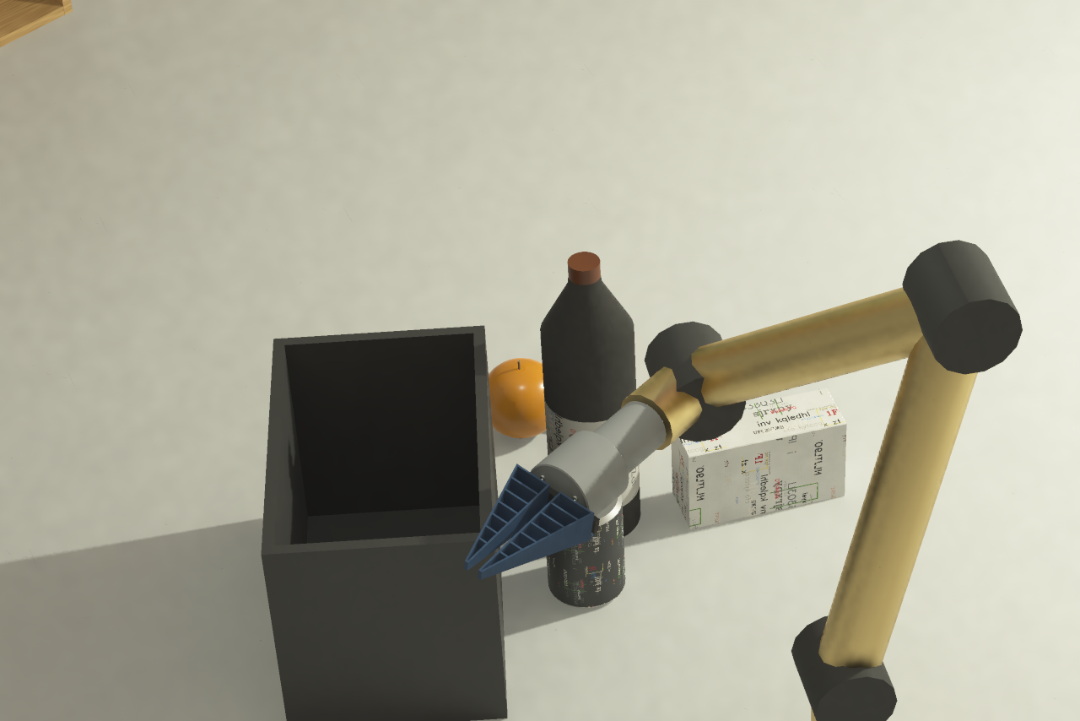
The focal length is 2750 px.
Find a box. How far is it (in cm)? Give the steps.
Pixel: (764, 461)
Endpoints: (672, 477), (846, 439)
Size in the image = √((846 - 672)² + (477 - 439)²) = 178 px
Physical size ≈ 17.2 cm
Depth = focal length × physical size / size in the image = 2750 × 17.2 / 178 = 265.7 cm
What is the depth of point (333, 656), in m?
2.442
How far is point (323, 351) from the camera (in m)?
2.595
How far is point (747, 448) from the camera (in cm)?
263.9
